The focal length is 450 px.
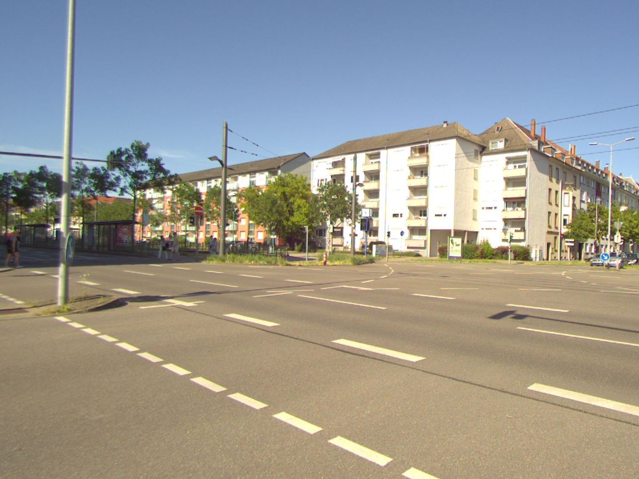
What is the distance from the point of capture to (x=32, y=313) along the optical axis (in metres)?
8.47

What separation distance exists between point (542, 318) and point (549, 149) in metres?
62.9

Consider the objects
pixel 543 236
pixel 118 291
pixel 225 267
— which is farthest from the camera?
pixel 543 236

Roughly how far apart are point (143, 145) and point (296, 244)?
37.4 meters

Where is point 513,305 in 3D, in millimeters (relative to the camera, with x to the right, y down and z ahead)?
(4579, 1508, 10216)

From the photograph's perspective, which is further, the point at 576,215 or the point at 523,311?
the point at 576,215

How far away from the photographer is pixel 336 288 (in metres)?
13.5

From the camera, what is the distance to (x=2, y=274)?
16727mm

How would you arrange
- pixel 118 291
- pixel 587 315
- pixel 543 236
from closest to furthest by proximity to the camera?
pixel 587 315 → pixel 118 291 → pixel 543 236

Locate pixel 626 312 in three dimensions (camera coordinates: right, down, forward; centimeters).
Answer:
(676, 155, 928)

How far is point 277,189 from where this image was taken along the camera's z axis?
232ft

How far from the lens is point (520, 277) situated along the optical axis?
18.5 metres

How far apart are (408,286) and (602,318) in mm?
6557

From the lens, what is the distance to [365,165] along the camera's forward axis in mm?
65484

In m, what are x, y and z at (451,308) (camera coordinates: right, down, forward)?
(2.88, 1.46, 9.57)

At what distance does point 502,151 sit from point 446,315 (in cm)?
5499

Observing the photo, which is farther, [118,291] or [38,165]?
[38,165]

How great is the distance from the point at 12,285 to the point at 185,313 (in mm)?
7472

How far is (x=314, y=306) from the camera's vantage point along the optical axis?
973cm

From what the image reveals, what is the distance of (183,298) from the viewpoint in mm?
10909

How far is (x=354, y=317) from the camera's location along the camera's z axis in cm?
853

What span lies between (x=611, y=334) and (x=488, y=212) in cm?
5522
